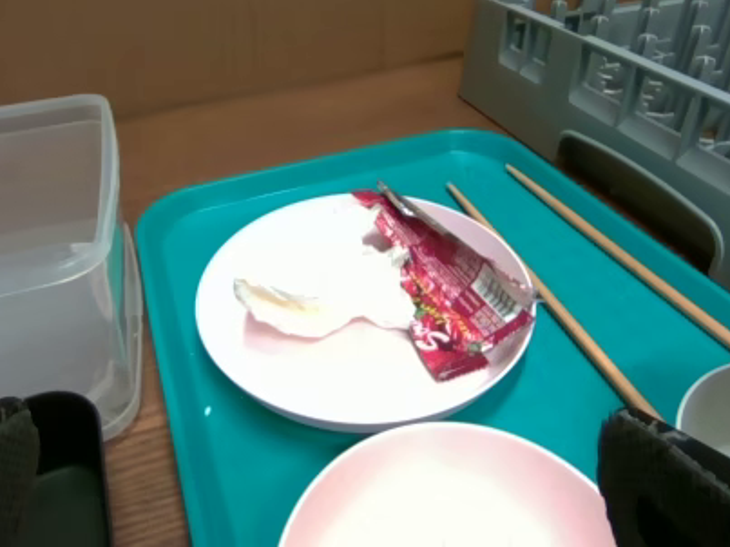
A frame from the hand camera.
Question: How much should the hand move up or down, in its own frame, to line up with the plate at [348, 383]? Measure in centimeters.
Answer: down: 13.4

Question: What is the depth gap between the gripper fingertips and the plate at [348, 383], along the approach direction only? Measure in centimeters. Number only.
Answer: 16.3

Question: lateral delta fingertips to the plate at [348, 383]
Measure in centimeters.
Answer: right: 1.5

